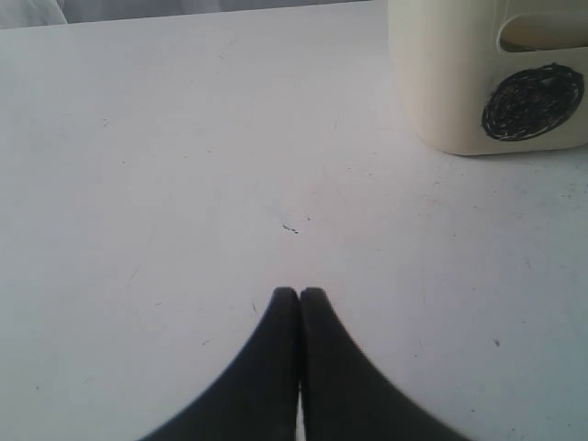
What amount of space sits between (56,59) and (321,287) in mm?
517

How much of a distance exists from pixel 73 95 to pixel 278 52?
0.244m

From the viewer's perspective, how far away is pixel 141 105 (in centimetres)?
49.4

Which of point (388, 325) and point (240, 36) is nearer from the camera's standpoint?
point (388, 325)

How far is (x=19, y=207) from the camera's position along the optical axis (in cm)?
38.4

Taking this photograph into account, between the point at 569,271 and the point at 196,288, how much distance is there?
0.239m

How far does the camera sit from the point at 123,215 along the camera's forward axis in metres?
0.364

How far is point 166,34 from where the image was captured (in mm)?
635

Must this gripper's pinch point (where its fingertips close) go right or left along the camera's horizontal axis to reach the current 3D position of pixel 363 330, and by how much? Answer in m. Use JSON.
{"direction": "right", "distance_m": 0.040}

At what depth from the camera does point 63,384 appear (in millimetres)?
259

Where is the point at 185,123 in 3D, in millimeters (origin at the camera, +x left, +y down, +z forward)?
(110, -77, 458)

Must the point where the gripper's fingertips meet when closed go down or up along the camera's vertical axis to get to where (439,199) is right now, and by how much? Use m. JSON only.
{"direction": "up", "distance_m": 0.032}

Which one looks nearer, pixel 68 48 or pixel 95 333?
pixel 95 333

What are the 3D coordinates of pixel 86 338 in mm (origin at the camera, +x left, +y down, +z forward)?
(127, 85, 281)

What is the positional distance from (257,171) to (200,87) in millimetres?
174

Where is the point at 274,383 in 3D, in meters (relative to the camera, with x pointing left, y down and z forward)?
(0.003, 0.030, 0.074)

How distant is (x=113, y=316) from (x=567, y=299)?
0.918 ft

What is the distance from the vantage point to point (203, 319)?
0.930 feet

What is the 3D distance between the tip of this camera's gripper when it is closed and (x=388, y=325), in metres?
0.164

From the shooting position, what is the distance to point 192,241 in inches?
13.20

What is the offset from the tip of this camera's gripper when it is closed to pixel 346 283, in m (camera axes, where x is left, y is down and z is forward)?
(-0.033, 0.022, 0.174)

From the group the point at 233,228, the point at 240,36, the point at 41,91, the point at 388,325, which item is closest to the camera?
the point at 388,325

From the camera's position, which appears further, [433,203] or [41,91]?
[41,91]

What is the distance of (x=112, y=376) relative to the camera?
26.0cm

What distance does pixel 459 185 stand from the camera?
0.355 meters

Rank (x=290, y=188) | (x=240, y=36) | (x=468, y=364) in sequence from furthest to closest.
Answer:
1. (x=240, y=36)
2. (x=290, y=188)
3. (x=468, y=364)

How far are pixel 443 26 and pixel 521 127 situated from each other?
10.2 centimetres
